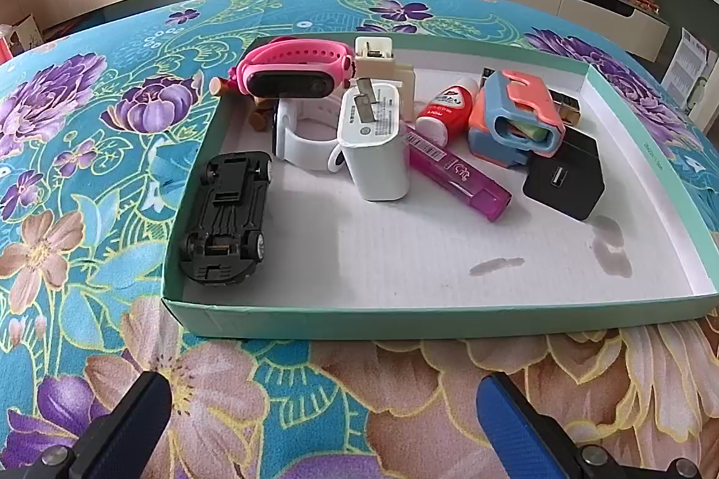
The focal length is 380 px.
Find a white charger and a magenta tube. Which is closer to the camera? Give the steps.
White charger: at (376, 141), depth: about 15.3 cm
Magenta tube: at (460, 170), depth: about 18.5 cm
Compare the depths: 15.3 < 18.5
Answer: white charger
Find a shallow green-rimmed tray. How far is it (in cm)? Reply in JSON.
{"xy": [447, 322], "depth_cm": 13.4}
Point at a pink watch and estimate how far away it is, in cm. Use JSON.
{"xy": [294, 68], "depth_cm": 17.5}
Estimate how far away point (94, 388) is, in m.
0.144
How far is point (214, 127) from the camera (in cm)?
19.7
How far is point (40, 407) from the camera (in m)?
0.137
